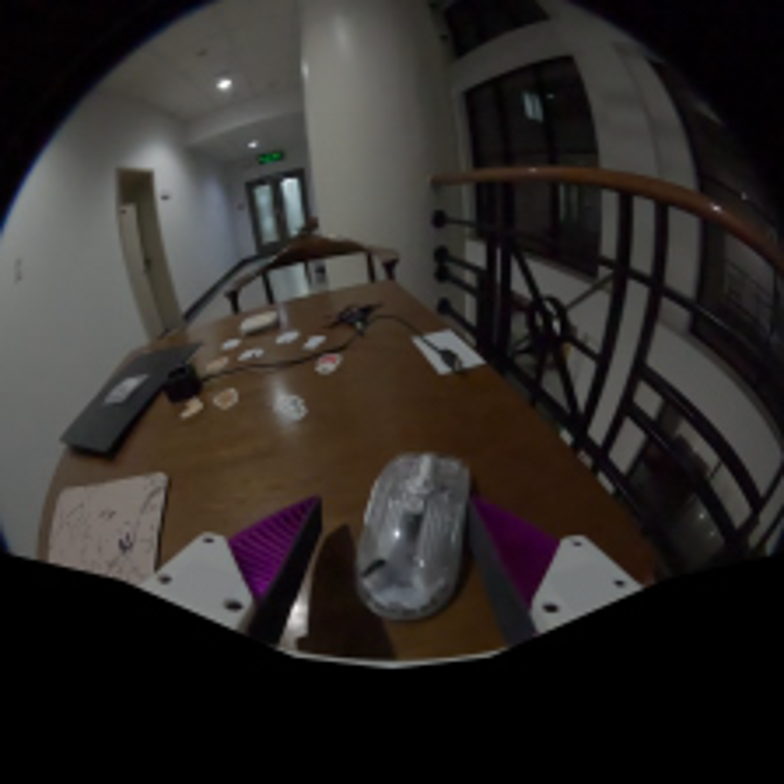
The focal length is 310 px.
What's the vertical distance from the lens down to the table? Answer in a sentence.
The camera is 19.0cm above the table.
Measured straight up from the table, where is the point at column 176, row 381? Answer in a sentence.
Relative to the table, the height of the point at column 176, row 381 is 2.7cm.
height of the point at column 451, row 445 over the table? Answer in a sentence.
The point at column 451, row 445 is 0.0cm above the table.
